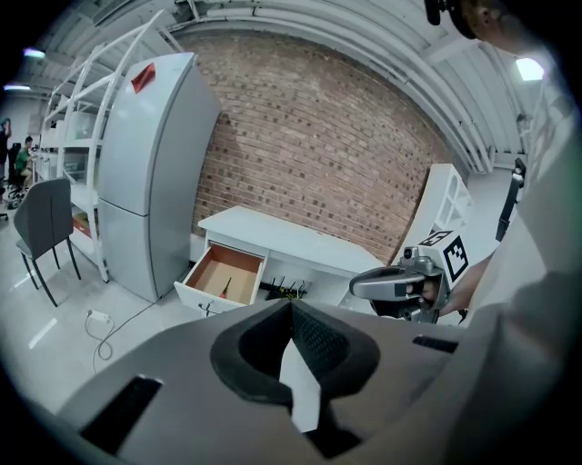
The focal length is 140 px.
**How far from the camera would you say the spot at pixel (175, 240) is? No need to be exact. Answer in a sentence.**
The spot at pixel (175, 240) sits about 88 centimeters away.

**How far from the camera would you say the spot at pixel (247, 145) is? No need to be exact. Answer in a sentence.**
The spot at pixel (247, 145) sits about 97 centimeters away.

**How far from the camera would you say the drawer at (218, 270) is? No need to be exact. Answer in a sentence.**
The drawer at (218, 270) sits about 68 centimeters away.

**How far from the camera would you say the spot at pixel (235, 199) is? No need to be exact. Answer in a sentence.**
The spot at pixel (235, 199) sits about 110 centimeters away.

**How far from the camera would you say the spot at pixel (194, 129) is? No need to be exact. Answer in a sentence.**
The spot at pixel (194, 129) sits about 64 centimeters away.

